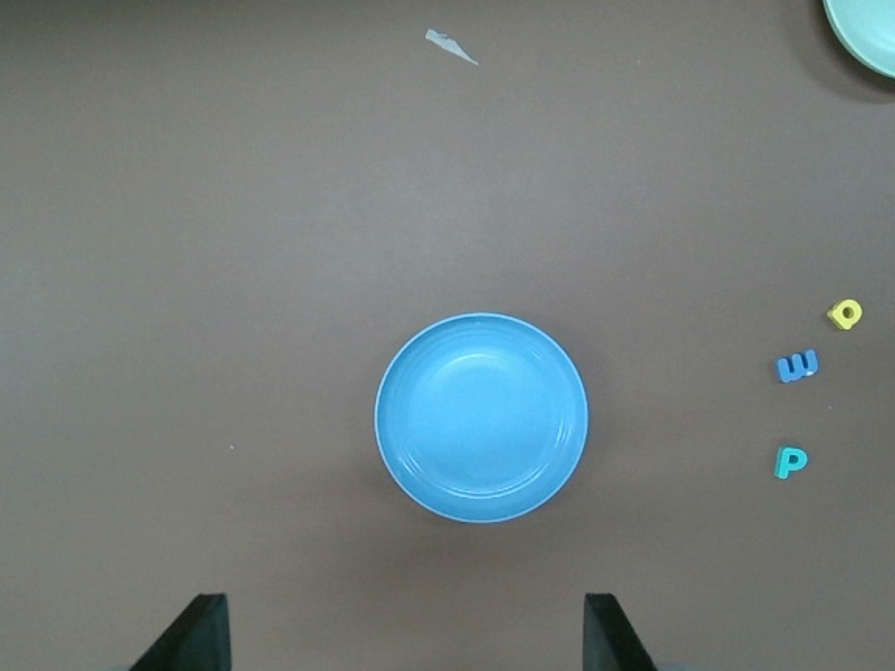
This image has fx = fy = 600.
To centre the blue plate at (x=892, y=34) in the photo, should the camera be panned right or left?
=> right
If a pan meant to centre the blue plate at (x=892, y=34) went the wrong way, which edge of the view would the blue plate at (x=892, y=34) drift toward, left or right?
=> right
